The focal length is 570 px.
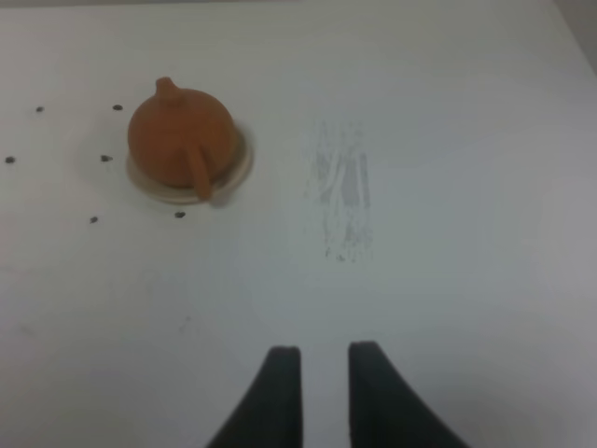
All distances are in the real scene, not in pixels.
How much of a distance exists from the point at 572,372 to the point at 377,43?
1.283 ft

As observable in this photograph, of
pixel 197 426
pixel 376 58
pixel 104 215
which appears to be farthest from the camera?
pixel 376 58

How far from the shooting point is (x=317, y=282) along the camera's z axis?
0.43 m

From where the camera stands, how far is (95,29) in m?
0.64

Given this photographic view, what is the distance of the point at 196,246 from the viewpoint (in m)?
0.46

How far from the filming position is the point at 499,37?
62.4 centimetres

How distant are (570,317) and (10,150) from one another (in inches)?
19.37

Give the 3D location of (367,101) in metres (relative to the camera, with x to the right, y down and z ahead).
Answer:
(0.066, -0.122, 0.561)

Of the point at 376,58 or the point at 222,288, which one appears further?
the point at 376,58

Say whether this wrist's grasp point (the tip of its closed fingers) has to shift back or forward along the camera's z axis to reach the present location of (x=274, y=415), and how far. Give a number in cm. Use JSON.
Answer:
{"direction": "back", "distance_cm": 3.2}

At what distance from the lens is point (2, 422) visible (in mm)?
371

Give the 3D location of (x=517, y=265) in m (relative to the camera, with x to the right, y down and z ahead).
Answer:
(0.166, 0.031, 0.439)

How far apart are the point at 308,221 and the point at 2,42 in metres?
0.42

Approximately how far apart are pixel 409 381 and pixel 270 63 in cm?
36.7

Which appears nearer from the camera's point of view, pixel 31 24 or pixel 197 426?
pixel 197 426

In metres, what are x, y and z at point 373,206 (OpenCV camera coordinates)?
(0.061, -0.016, 0.477)

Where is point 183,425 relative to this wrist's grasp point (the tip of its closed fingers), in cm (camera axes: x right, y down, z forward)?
(-7.8, 9.9, 24.9)

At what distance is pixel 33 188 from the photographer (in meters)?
0.50

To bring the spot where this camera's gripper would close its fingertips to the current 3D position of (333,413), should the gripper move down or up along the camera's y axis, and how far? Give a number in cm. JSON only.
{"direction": "down", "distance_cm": 9.2}

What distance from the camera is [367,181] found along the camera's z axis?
0.49 meters

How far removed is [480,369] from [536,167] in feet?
0.67

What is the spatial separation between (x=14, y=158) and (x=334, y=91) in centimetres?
30.6

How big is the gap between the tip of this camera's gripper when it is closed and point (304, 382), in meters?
0.28

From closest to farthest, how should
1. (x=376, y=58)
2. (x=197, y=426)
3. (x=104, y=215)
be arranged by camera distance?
(x=197, y=426) < (x=104, y=215) < (x=376, y=58)

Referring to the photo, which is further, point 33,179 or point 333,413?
point 33,179

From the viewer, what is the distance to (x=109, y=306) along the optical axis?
0.42 metres

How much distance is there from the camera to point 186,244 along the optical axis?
1.499 ft
